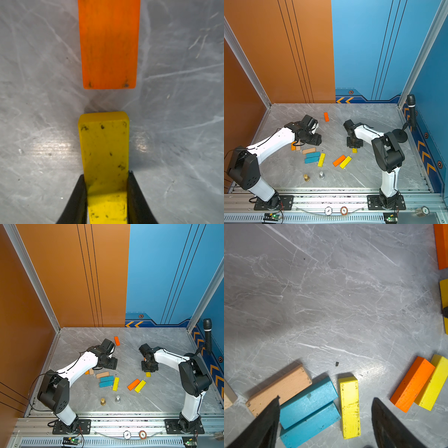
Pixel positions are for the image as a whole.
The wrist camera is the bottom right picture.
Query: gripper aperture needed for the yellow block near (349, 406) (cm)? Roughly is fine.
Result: 3 centimetres
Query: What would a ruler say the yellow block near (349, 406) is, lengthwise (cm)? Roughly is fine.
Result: 9 centimetres
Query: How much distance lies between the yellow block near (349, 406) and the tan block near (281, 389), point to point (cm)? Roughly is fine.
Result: 11 centimetres
